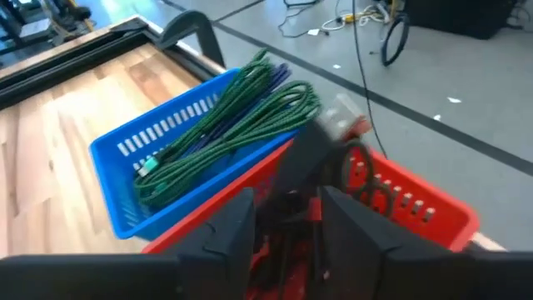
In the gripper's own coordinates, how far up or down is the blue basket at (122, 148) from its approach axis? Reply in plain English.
For the arm to point straight at the blue basket at (122, 148), its up/down shift in the gripper frame is 2.5 cm down.
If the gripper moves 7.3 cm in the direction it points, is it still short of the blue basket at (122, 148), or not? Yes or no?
Yes
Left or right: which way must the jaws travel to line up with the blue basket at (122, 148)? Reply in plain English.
The lateral correction needed for the blue basket at (122, 148) is to the left.
